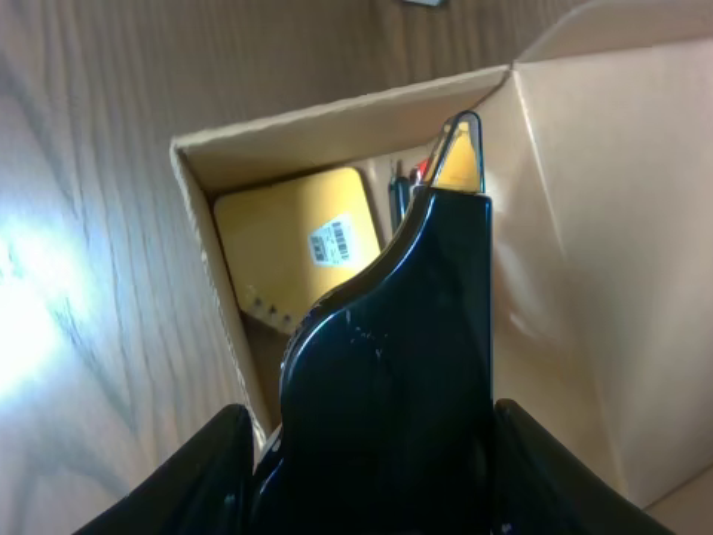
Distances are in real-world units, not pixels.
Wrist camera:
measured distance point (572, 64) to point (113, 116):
22 cm
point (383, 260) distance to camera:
8 cm
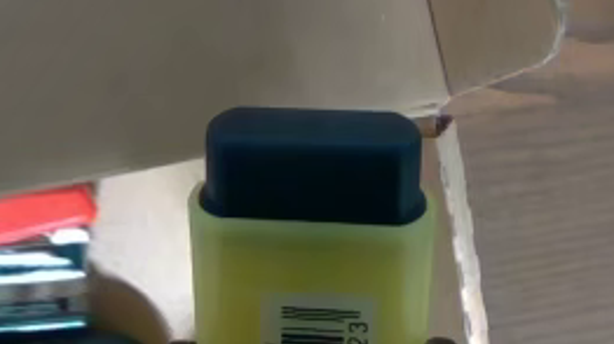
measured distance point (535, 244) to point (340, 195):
21 cm
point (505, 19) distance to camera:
13 cm
